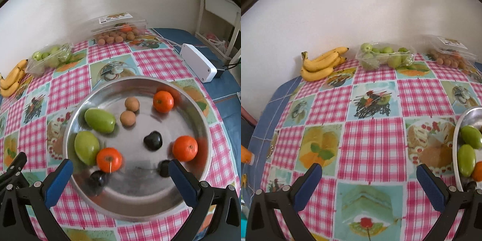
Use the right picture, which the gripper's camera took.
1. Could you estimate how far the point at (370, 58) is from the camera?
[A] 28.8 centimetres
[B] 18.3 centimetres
A
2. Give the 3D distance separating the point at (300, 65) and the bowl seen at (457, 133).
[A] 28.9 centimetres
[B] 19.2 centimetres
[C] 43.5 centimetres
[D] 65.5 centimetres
D
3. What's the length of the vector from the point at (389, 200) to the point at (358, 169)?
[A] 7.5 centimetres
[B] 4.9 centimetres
A
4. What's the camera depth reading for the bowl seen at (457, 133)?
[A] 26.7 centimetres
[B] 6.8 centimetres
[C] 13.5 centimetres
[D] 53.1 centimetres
C
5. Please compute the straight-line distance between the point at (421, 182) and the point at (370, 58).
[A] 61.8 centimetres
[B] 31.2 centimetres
B
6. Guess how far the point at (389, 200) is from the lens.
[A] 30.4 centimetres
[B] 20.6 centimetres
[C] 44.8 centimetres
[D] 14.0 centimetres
D
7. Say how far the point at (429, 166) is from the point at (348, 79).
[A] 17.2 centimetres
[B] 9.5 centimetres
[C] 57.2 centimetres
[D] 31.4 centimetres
D
